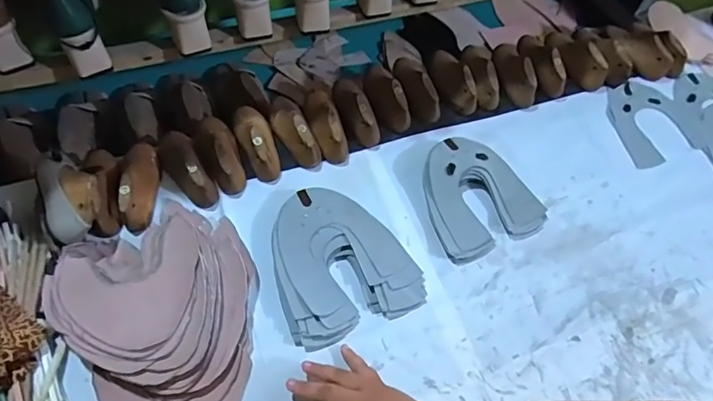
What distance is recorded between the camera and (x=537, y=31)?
1.15 meters

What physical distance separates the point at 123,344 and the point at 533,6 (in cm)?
111.5

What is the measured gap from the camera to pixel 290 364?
0.61 m

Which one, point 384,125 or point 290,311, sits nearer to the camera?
point 290,311

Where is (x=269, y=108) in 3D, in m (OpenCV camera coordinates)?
(-0.135, -0.142, 0.781)

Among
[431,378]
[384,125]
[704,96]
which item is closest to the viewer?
[431,378]

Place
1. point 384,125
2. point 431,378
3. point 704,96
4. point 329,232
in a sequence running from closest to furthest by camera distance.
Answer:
point 431,378
point 329,232
point 384,125
point 704,96

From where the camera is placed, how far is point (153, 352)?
0.56 meters

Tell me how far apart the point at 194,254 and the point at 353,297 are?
0.21m

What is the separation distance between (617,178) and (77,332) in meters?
0.76

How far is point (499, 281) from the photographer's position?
67.4 centimetres

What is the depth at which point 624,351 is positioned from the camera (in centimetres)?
63.3

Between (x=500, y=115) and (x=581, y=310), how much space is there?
336 mm

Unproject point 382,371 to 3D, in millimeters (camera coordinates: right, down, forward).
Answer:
(32, 208, 610)

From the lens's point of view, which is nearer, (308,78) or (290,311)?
(290,311)

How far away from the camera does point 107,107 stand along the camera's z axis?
91.9 cm

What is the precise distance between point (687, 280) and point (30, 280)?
859 mm

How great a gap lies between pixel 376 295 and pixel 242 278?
0.560ft

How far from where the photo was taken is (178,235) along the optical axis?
64.4 centimetres

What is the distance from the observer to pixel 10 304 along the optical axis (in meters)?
0.57

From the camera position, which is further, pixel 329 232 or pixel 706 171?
pixel 706 171

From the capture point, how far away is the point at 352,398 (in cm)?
53.9

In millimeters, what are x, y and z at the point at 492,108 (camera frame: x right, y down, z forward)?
(220, -149, 815)
